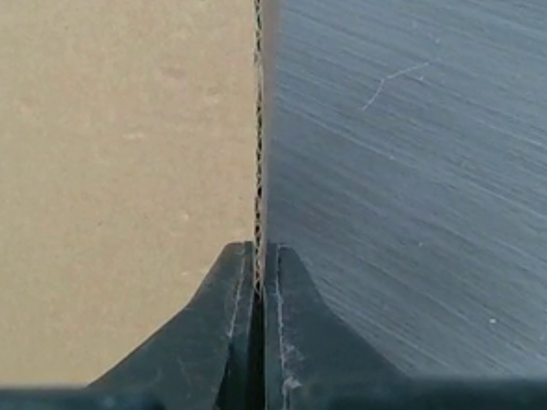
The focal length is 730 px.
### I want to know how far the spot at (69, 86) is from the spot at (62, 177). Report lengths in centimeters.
2.5 cm.

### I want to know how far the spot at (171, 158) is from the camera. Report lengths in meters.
0.185 m.

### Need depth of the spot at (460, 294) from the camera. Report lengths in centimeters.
35.4 cm.

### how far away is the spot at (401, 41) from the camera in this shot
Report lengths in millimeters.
467 mm.

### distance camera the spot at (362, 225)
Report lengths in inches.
15.2 in.

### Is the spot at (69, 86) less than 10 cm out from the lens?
No.

